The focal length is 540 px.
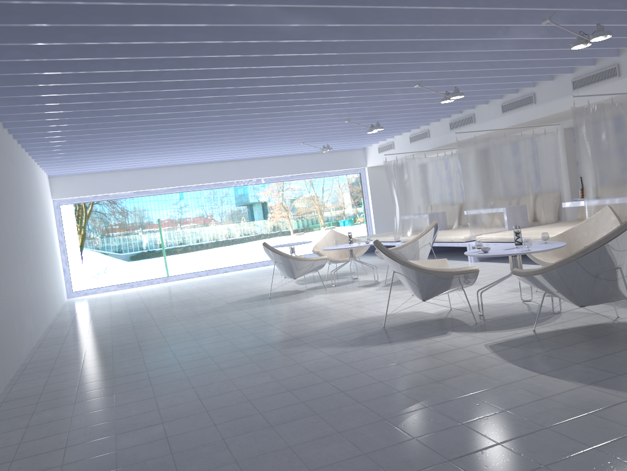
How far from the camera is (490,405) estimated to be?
2678 millimetres

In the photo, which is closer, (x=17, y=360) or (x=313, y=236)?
(x=17, y=360)

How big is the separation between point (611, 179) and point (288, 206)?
29.8ft

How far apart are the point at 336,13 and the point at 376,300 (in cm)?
313

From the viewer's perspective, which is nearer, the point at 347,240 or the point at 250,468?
the point at 250,468

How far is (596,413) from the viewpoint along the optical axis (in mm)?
2429

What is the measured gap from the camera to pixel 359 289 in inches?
276

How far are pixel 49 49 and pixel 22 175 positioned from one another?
142 inches

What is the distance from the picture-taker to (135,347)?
523 centimetres

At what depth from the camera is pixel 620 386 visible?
106 inches

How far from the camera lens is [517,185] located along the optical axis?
28.1ft

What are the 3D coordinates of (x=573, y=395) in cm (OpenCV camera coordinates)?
(128, 78, 266)

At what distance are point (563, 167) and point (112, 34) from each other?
7.48 metres

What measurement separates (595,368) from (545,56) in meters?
4.39

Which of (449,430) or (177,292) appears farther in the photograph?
(177,292)

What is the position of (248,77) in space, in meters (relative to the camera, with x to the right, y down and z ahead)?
(-0.63, -1.55, 5.33)

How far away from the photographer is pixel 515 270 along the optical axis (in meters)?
3.87

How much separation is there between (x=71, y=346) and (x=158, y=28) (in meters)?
3.48

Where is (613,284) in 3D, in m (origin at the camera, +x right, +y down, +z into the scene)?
(1.92, 0.32, 3.48)

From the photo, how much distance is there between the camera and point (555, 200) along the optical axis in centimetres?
884

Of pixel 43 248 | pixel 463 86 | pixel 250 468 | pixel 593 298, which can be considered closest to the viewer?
pixel 250 468

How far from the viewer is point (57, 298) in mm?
9078

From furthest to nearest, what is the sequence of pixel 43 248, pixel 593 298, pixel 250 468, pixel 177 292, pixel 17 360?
pixel 177 292
pixel 43 248
pixel 17 360
pixel 593 298
pixel 250 468
